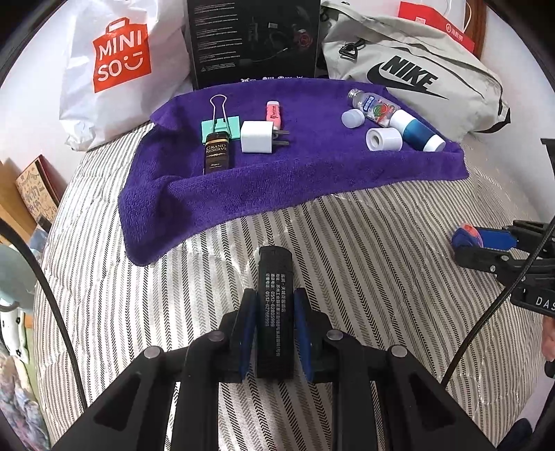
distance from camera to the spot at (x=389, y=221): 15.7 centimetres
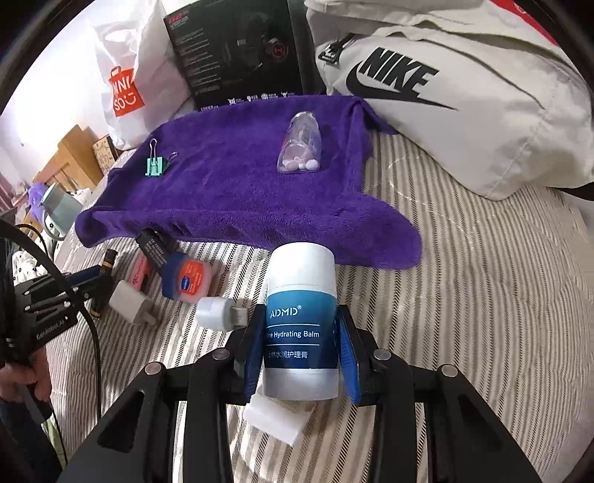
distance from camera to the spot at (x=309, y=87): 30.1 centimetres
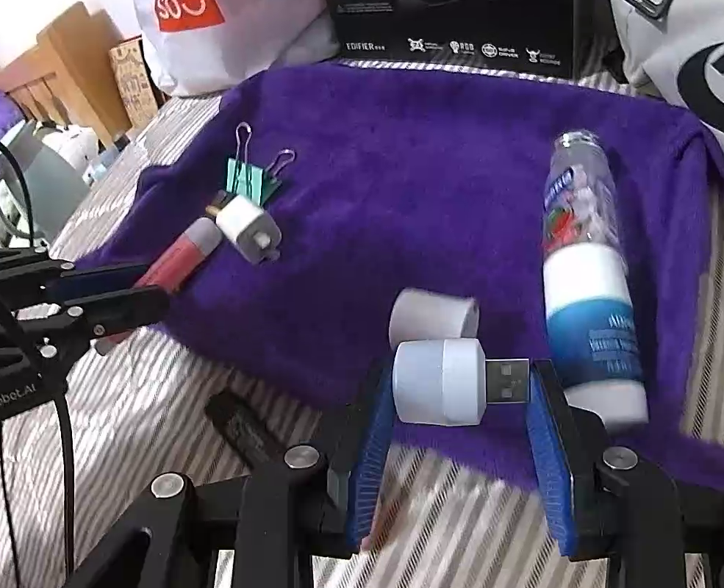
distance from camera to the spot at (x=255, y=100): 33.4 centimetres
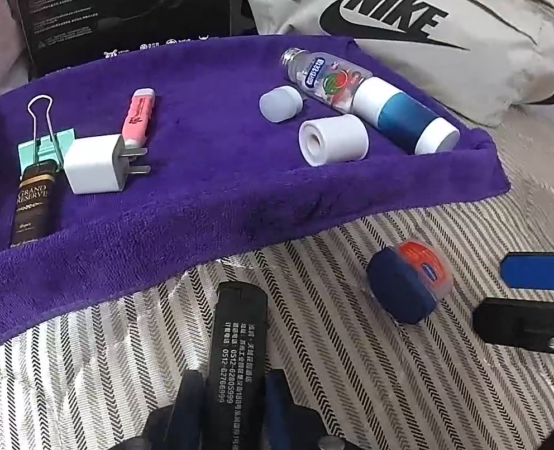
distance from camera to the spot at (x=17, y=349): 11.2 centimetres
